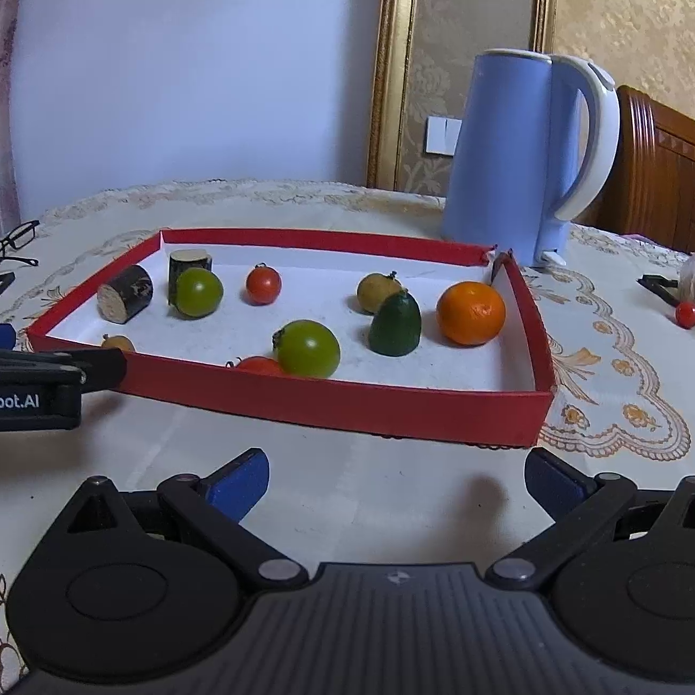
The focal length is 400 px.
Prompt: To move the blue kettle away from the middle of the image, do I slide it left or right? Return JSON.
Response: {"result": "right"}

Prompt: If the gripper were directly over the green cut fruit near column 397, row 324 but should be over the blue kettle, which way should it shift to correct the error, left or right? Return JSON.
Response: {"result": "right"}

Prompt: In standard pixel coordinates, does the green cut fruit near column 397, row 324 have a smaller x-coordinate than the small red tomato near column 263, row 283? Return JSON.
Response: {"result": "no"}

